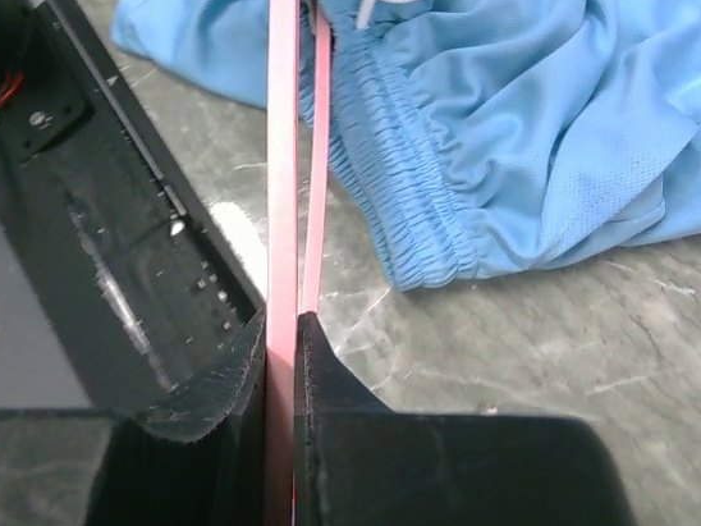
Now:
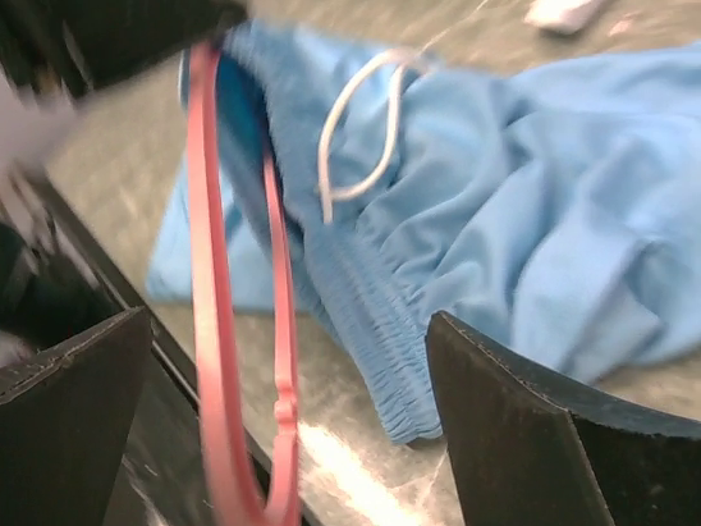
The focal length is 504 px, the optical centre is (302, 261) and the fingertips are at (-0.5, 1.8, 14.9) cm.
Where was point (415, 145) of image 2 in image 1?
out of view
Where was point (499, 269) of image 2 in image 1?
[545, 132]
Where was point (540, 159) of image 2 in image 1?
[611, 17]
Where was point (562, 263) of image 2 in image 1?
[611, 138]
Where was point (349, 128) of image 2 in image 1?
out of view
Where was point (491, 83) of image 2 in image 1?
out of view
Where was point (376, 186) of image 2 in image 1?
out of view
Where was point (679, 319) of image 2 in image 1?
[679, 211]
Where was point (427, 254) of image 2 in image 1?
[465, 95]
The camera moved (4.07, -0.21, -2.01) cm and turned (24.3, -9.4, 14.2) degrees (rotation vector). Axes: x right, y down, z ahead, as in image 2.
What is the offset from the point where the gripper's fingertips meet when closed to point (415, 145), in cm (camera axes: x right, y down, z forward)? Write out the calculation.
Match in image 1: out of view, so can't triangulate
Depth by eye ≈ 31.2 cm
Right of the camera = (x - centre x) * depth / focal length = (415 - 302) * 31.2 / 504 = 7.0 cm
Down from the camera = (y - centre y) * depth / focal length = (145 - 261) * 31.2 / 504 = -7.2 cm
Offset = (right, down, depth) - fingertips = (7.0, -7.2, 31.2) - (-0.5, 1.8, 14.9) = (7.5, -9.0, 16.3) cm
Between the fingers? no
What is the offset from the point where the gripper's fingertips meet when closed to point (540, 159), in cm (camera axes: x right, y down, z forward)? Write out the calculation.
Match in image 1: (611, 17)
Lens distortion: small
Corrected for the turn = (611, 17) rotated by (-24.3, 9.4, -14.2) degrees = (640, 160)
Disparity in x = 640 - 540 = 100 px
Pixels from centre = 640 - 302 = 338 px
Depth = (focal length * move right - pixels from centre * move ahead) / disparity = (504 * 4.07 - 338 * (-2.01)) / 100 = (2051.28 - (-679.38)) / 100 = 2730.66 / 100 = 27.3 cm
Right of the camera = (x - centre x) * depth / focal length = (540 - 302) * 27.3 / 504 = 12.9 cm
Down from the camera = (y - centre y) * depth / focal length = (159 - 261) * 27.3 / 504 = -5.5 cm
Offset = (right, down, depth) - fingertips = (12.9, -5.5, 27.3) - (-0.5, 1.8, 14.9) = (13.4, -7.3, 12.4) cm
Between the fingers? no
